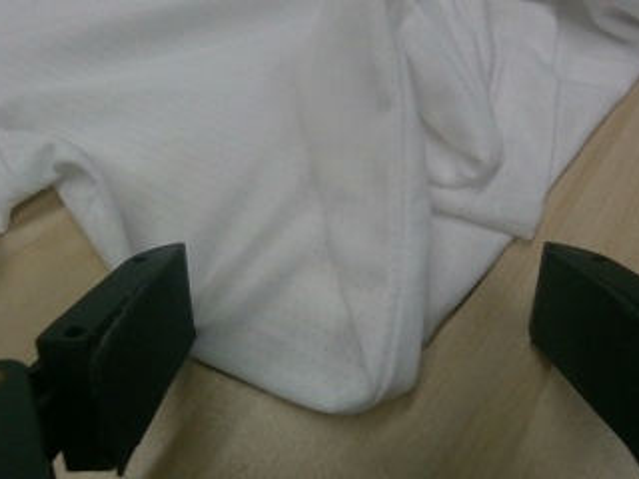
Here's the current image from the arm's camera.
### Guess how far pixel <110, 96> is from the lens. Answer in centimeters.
14.0cm

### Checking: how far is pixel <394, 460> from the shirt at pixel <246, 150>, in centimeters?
9.0cm

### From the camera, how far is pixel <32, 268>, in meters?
0.115m

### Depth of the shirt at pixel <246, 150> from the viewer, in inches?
5.1in

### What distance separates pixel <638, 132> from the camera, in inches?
5.2in

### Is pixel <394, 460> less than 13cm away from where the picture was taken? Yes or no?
yes

